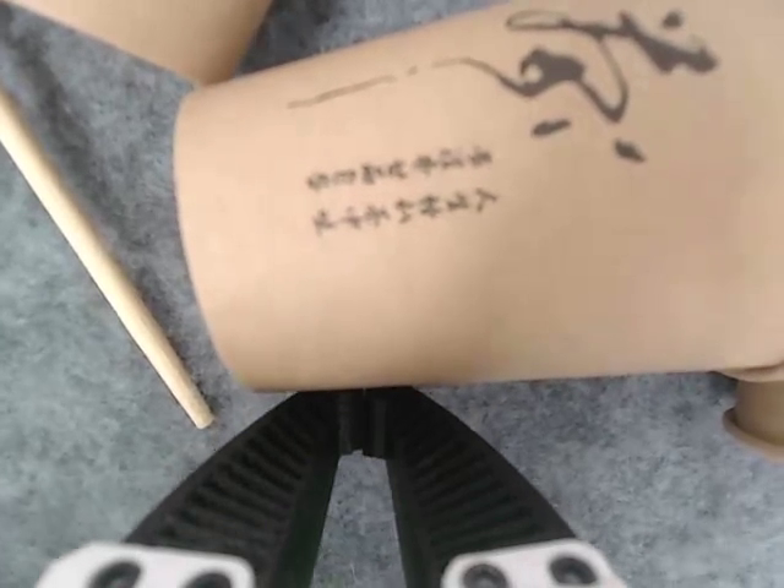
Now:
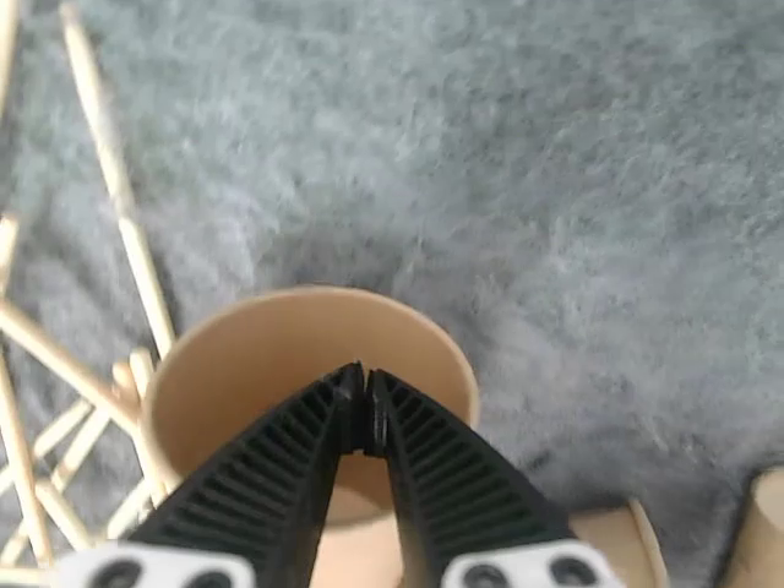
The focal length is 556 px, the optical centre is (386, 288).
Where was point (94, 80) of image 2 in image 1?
out of view
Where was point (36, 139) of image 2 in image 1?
out of view
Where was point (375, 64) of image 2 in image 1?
out of view
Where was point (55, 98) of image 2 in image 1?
out of view
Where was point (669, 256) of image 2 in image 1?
out of view
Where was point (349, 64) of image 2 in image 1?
out of view
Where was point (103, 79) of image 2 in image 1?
out of view
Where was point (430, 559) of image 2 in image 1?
on the gripper
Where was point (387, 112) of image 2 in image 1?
out of view
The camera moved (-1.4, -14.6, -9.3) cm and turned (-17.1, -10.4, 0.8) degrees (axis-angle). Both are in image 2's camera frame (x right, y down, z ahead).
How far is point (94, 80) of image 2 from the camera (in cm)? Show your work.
Same point in image 1: out of view, so can't triangulate
Depth by eye ≈ 14.4 cm
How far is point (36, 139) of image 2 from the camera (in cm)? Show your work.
Same point in image 1: out of view, so can't triangulate
Depth by eye ≈ 15.2 cm
